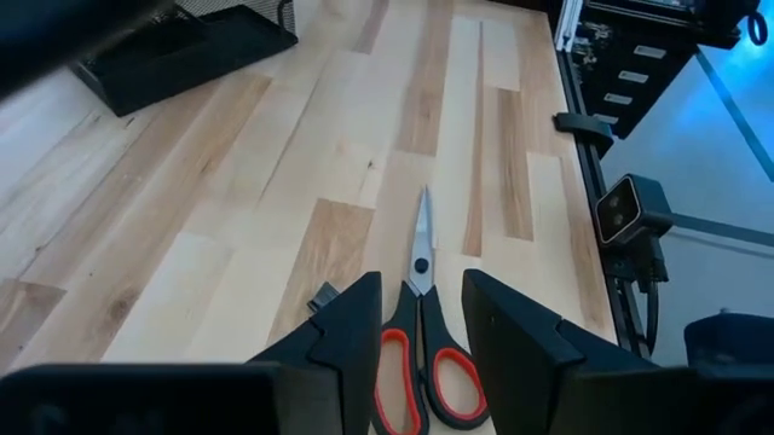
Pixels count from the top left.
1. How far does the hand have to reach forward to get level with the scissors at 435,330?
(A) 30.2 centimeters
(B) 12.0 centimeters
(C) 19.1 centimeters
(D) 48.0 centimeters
B
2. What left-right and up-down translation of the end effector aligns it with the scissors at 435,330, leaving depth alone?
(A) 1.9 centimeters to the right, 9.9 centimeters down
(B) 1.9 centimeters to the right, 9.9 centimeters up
A
